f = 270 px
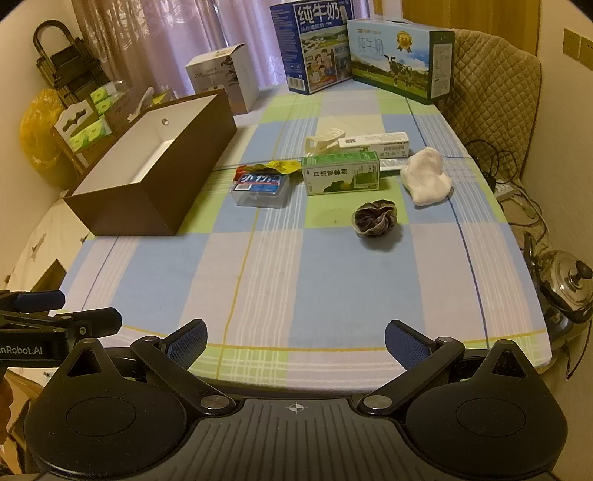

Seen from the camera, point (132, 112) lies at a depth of 116.7 cm.
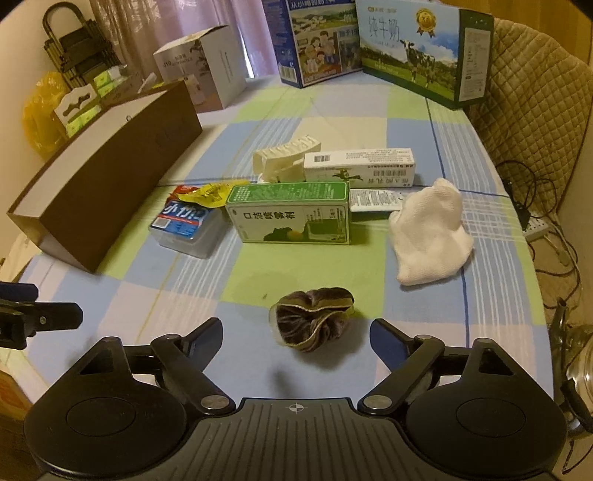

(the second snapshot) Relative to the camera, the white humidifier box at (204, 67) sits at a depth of 44.1 cm.
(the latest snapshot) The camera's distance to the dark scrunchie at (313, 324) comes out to 18.0 cm.
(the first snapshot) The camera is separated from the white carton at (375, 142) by 43.1 cm.
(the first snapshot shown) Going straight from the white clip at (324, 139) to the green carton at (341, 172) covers 9.7 cm.
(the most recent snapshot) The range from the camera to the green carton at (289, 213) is 24.7 cm.
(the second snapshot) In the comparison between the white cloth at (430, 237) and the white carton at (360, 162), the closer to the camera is the white cloth.
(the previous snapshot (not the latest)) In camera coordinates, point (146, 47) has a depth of 124.6 cm.
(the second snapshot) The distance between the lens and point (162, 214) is 30.3 cm.
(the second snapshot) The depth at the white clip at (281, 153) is 30.1 cm.
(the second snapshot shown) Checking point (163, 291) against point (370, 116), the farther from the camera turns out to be point (370, 116).
